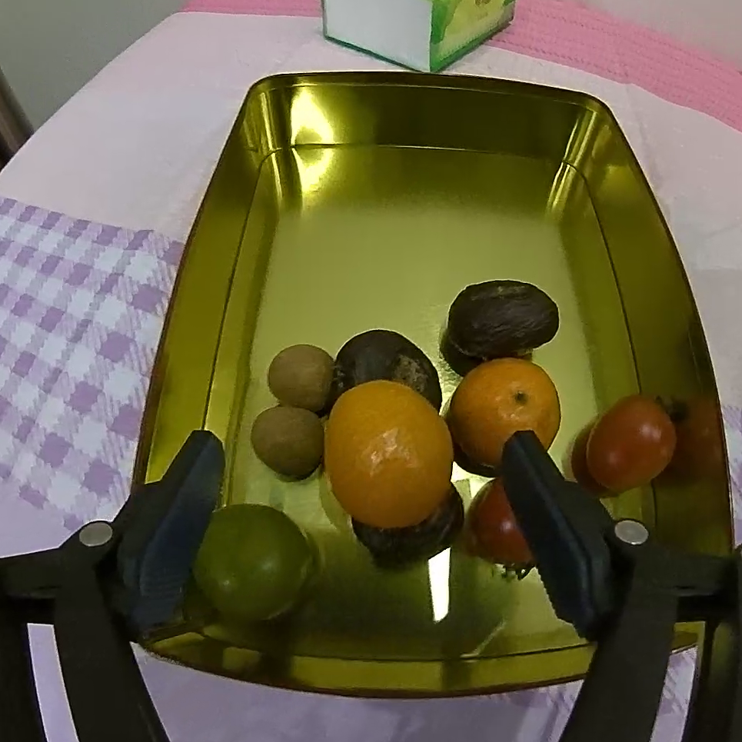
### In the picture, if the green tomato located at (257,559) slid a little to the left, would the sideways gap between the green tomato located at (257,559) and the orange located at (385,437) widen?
yes

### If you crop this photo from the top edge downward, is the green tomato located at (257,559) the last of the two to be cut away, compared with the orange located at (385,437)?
yes

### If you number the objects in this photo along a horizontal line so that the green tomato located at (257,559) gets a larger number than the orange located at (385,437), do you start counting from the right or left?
right

